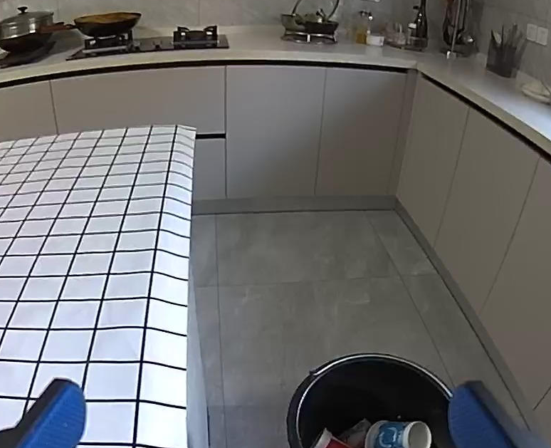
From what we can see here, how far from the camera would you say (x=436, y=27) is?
227.5 cm

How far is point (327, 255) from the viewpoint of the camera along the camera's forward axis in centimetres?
192.5

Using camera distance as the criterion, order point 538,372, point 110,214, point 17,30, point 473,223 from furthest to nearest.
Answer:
point 17,30 → point 473,223 → point 538,372 → point 110,214

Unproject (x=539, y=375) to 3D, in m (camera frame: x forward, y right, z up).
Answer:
(1.123, 0.832, -0.455)

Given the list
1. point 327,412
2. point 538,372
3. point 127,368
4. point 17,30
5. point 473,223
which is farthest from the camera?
point 17,30

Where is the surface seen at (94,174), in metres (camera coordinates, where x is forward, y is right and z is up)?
(0.604, -0.267, 0.076)

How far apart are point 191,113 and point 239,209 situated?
0.55m

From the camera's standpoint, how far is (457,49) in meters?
2.21

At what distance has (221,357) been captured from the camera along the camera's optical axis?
4.607ft

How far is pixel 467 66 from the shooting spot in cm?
197.3

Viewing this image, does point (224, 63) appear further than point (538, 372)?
Yes

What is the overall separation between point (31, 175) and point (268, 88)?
1375mm

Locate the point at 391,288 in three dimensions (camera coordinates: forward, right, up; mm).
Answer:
(1759, 486, -262)

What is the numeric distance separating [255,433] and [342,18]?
2.08 metres

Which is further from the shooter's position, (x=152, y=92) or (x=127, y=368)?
(x=152, y=92)

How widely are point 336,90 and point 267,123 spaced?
0.34 m

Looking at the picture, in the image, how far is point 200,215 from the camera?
2.15 m

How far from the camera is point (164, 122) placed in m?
1.85

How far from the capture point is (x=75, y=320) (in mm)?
358

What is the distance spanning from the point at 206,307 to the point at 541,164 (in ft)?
4.15

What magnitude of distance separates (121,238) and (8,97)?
5.446 feet

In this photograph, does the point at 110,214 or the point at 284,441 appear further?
the point at 284,441

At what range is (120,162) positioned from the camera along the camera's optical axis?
25.35 inches
